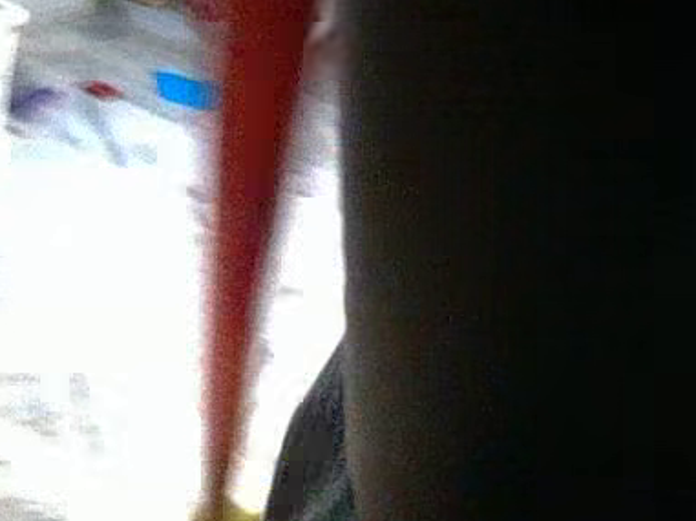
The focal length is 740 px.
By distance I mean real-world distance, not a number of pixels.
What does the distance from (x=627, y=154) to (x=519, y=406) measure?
23 mm

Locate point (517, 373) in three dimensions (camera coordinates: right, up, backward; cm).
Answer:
(1.4, -0.9, -6.2)

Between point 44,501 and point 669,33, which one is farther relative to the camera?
point 44,501

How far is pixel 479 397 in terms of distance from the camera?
6.4 centimetres

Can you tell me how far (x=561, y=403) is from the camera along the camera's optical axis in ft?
0.20

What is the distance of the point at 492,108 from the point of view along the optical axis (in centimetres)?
5.6

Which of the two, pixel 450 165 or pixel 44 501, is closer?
pixel 450 165

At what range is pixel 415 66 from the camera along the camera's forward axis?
5.7cm

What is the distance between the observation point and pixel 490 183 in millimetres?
57

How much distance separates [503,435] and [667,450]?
0.01 m

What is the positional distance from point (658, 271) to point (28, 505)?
41.42 inches

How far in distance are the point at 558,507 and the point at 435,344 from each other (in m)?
0.02

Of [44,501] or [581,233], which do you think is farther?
[44,501]

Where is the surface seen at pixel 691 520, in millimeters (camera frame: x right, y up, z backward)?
(30, -23, -65)

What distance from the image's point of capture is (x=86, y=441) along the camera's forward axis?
3.526ft

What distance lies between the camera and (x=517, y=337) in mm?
61

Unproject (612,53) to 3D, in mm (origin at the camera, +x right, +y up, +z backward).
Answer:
(20, 15, -52)

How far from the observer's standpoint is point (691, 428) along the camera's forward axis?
0.200 ft

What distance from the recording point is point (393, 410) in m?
0.07
